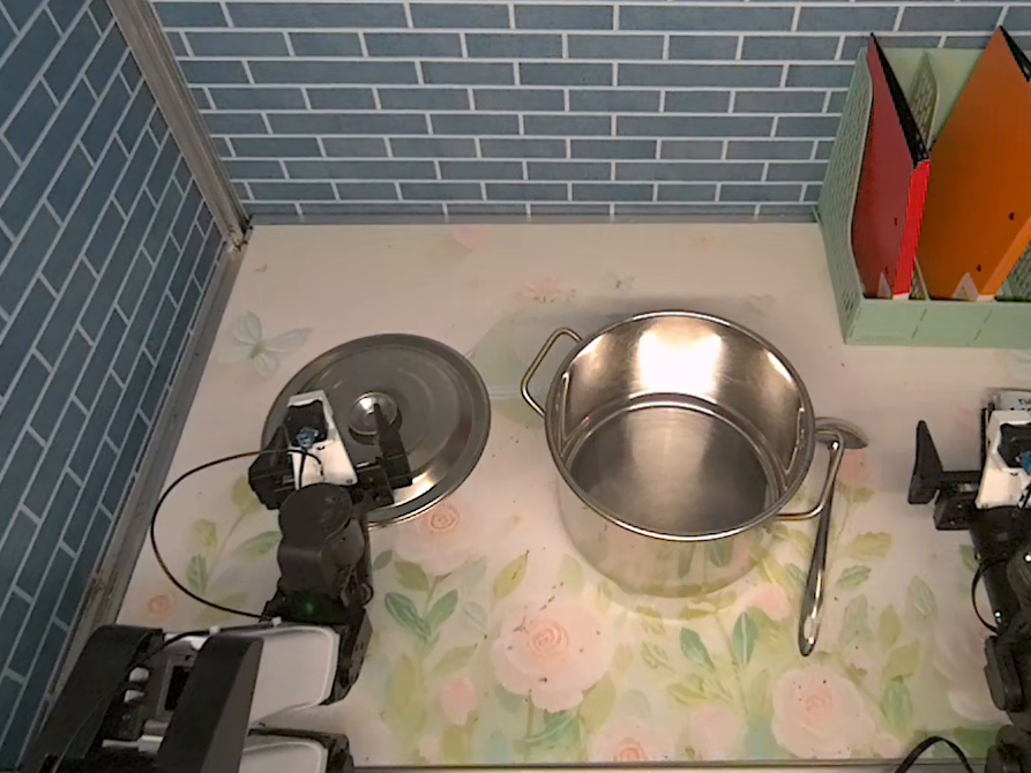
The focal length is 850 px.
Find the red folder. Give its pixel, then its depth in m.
(889, 207), 1.035 m
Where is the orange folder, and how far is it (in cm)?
(994, 172), 101.9 cm
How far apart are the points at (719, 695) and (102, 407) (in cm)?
72.7
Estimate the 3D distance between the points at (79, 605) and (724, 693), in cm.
68.7
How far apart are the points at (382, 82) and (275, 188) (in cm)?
26.0
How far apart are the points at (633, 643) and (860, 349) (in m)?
0.47
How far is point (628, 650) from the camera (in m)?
0.85
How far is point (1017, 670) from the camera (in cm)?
67.7
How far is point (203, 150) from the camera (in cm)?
113.6
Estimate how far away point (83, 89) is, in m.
0.92
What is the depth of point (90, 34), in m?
0.94
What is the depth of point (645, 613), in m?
0.88
